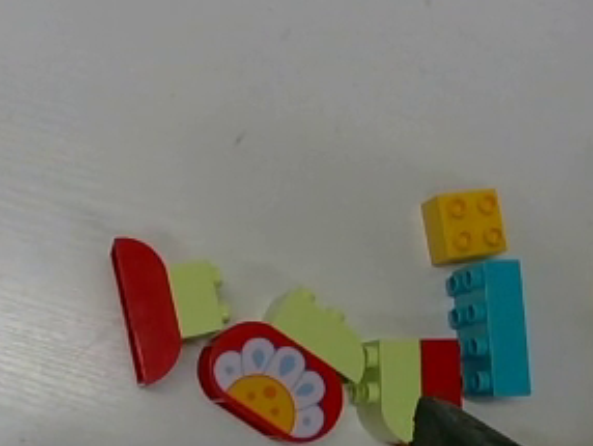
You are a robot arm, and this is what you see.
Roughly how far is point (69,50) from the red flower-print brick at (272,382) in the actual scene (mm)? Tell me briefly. ~181 mm
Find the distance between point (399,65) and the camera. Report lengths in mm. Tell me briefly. Close to 430 mm.
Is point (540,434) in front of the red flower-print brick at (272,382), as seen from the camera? No
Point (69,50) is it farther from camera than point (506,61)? No
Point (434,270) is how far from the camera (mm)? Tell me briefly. That's 410 mm.
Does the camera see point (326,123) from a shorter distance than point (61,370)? No
